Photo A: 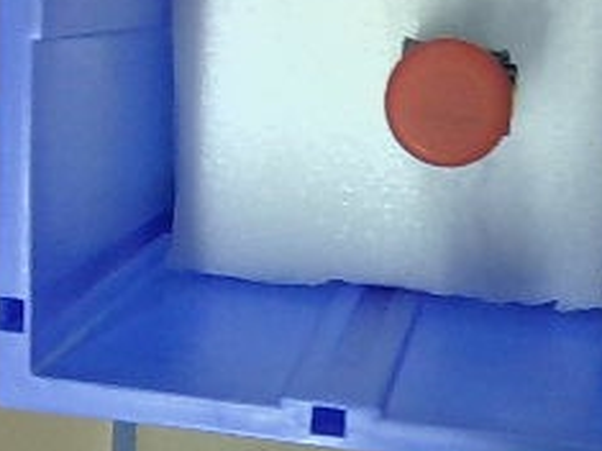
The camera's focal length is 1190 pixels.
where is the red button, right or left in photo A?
right
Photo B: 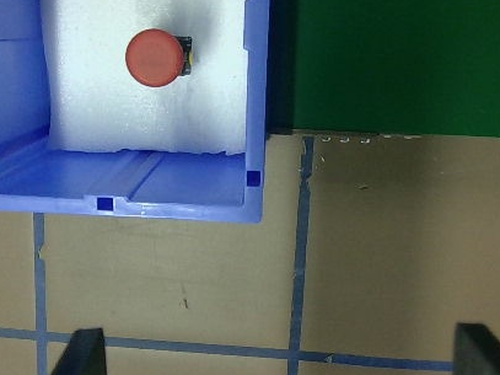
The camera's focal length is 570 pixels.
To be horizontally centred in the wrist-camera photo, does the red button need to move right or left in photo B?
right
